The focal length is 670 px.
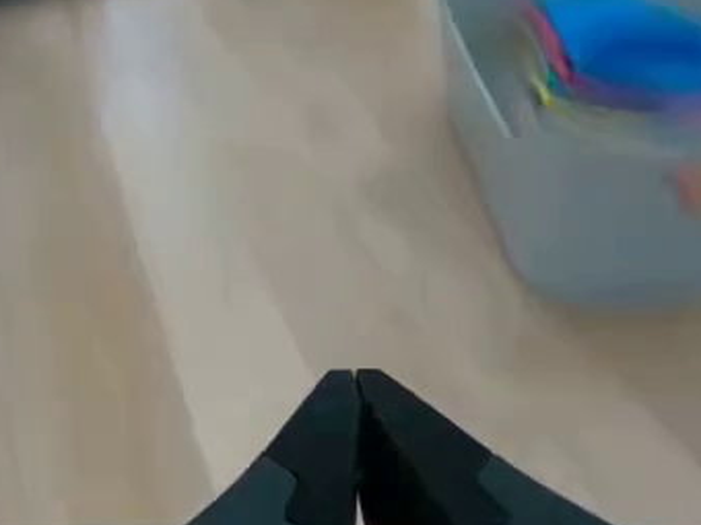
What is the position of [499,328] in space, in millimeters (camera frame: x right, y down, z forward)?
(55, 25, 254)

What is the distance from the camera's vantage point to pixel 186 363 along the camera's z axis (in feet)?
0.820

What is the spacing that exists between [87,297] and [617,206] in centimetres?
20.9

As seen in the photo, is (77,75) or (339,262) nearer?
(339,262)

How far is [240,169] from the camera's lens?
0.338 metres

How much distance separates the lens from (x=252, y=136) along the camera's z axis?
0.359m

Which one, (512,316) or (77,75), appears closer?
(512,316)

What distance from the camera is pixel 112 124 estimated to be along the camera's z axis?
0.379 meters

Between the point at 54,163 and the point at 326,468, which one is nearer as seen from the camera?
the point at 326,468

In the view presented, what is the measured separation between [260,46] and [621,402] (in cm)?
31.4

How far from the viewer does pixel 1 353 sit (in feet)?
0.848

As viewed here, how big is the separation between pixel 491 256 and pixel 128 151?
20.3cm

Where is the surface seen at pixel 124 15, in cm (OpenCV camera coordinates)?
(-16.9, -18.5, 48.8)

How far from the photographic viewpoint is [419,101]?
1.216 feet

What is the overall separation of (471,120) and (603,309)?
0.336 ft

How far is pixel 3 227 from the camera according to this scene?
31.7cm

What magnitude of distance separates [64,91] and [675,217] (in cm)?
35.3

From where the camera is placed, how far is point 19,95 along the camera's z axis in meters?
0.413

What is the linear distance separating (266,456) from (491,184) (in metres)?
0.230

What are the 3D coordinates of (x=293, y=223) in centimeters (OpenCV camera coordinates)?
(-2.6, -1.8, 30.4)

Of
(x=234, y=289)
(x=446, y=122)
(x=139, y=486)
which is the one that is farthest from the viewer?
(x=446, y=122)

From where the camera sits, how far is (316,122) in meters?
0.364

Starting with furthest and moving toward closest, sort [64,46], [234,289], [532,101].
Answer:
[64,46], [234,289], [532,101]
